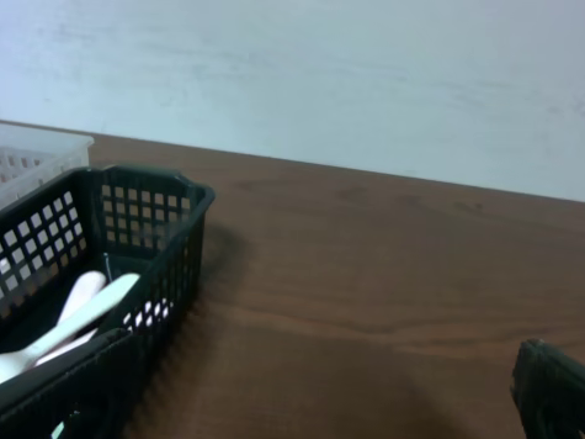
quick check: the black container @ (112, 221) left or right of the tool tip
left
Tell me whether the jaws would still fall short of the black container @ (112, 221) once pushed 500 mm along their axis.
no
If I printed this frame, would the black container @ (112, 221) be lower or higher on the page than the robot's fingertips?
higher
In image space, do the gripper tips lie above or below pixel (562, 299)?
below
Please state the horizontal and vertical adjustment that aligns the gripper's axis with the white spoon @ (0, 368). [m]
left by 0.200, then down by 0.113
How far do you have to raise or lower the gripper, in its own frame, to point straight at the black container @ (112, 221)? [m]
down by 0.082
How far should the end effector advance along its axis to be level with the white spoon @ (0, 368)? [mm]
110
